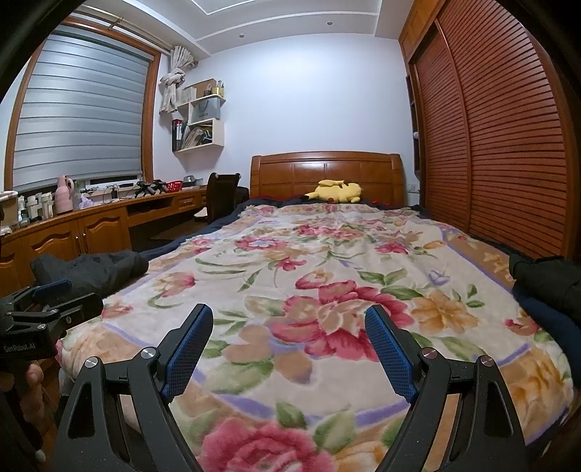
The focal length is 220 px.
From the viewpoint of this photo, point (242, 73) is 1.84 m away.
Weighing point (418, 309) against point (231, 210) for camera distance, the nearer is point (418, 309).
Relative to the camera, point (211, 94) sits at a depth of 1.77 m.
